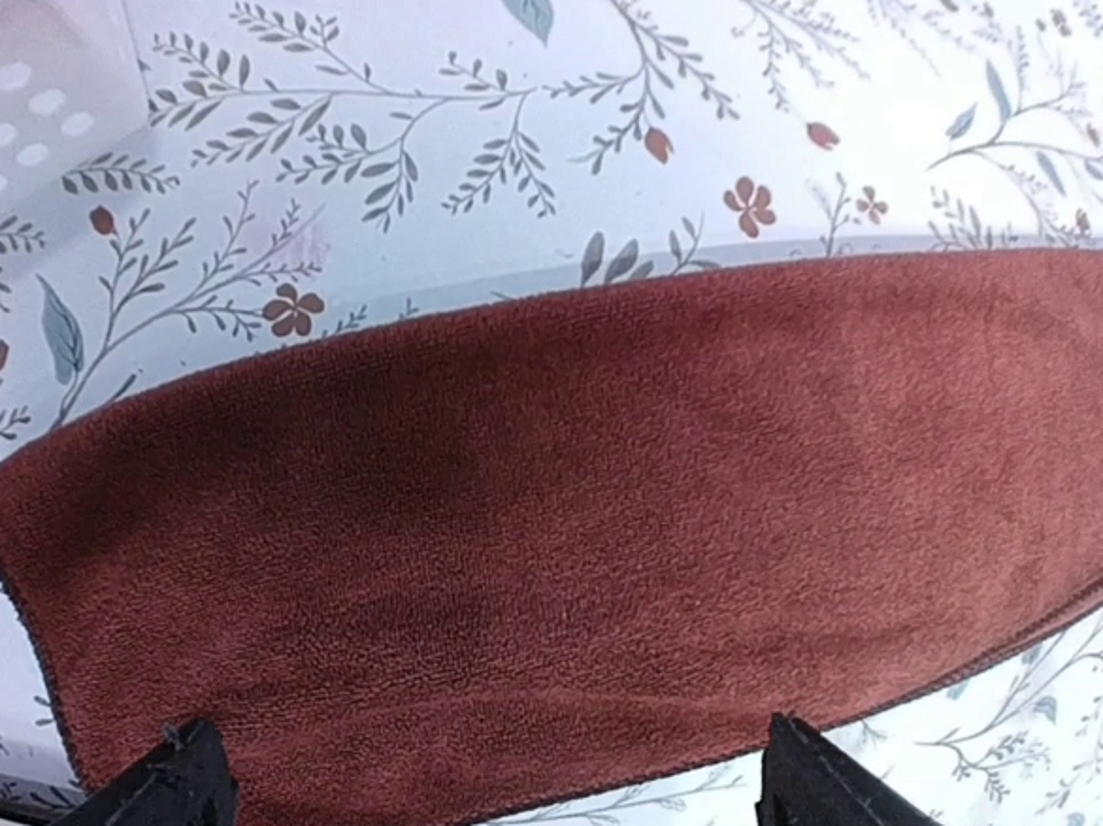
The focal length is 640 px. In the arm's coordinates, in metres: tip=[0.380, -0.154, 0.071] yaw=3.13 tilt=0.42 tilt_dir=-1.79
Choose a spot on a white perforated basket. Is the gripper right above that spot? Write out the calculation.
White perforated basket: pixel (16, 83)
Where the gripper would land: (474, 642)
Gap right in the image ≈ -0.100 m
Gap up in the image ≈ 0.127 m
Image right, in the arm's axes = (cos(yaw), sin(yaw)) = (cos(3.13), sin(3.13)) = (-1.000, 0.012)
Image up, in the arm's axes = (-sin(yaw), cos(yaw)) = (-0.012, -1.000)
Move = gap right × image right + gap up × image up = -0.100 × (-1.000, 0.012) + 0.127 × (-0.012, -1.000) = (0.098, -0.128) m
Target = tip + move = (0.380, -0.154) + (0.098, -0.128) = (0.478, -0.282) m
Length of the move = √(0.098² + (-0.128)²) = 0.161 m
Lined up (within 0.02 m)? 0.161 ≥ 0.02, so no
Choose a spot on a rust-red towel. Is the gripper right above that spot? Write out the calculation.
Rust-red towel: pixel (476, 564)
Where the gripper would land: (474, 642)
Gap right in the image ≈ 0.001 m
Gap up in the image ≈ 0.020 m
Image right, in the arm's axes = (cos(yaw), sin(yaw)) = (cos(3.13), sin(3.13)) = (-1.000, 0.012)
Image up, in the arm's axes = (-sin(yaw), cos(yaw)) = (-0.012, -1.000)
Move = gap right × image right + gap up × image up = 0.001 × (-1.000, 0.012) + 0.020 × (-0.012, -1.000) = (-0.001, -0.020) m
Target = tip + move = (0.380, -0.154) + (-0.001, -0.020) = (0.379, -0.174) m
Length of the move = √((-0.001)² + (-0.020)²) = 0.02002 m
Lined up (within 0.02 m)? 0.02002 ≥ 0.02, so no
